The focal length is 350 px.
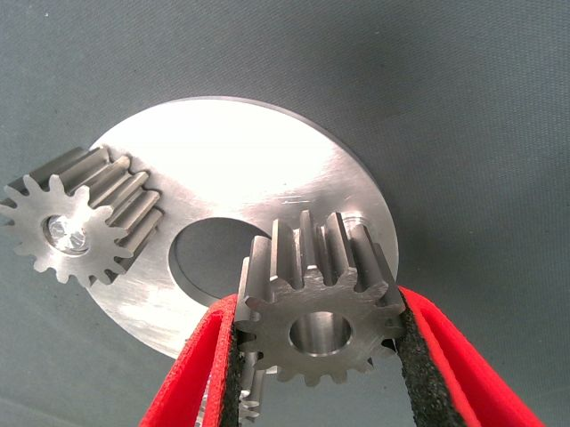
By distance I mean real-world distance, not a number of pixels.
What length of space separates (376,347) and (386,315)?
1.1cm

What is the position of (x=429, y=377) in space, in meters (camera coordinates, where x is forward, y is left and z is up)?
(0.070, -0.029, -0.032)

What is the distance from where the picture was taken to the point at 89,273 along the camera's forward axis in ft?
0.365

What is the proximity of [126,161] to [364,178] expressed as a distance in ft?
0.269

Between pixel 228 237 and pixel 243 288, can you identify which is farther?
pixel 228 237

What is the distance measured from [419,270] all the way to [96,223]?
12.3cm

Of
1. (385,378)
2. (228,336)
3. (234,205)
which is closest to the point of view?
(228,336)

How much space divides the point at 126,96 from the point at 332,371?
0.364 feet

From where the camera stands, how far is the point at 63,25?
109mm

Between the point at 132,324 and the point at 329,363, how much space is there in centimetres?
11.7

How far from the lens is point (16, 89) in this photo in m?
0.120

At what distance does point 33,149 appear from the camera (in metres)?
0.131

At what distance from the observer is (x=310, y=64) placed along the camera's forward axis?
0.360ft

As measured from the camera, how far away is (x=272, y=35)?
106 millimetres

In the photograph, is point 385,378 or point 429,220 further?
point 385,378

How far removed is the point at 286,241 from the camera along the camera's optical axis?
0.292 ft

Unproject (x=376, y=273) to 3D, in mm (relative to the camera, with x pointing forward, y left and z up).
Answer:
(79, -21, -12)

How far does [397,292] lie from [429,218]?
0.062 m

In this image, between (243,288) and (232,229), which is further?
(232,229)

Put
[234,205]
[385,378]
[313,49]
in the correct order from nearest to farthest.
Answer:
[313,49] < [234,205] < [385,378]

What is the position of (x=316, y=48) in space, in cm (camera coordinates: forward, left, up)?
(10.7, -0.9, 5.4)

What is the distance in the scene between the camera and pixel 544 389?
0.180 meters

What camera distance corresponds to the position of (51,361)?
19.7cm
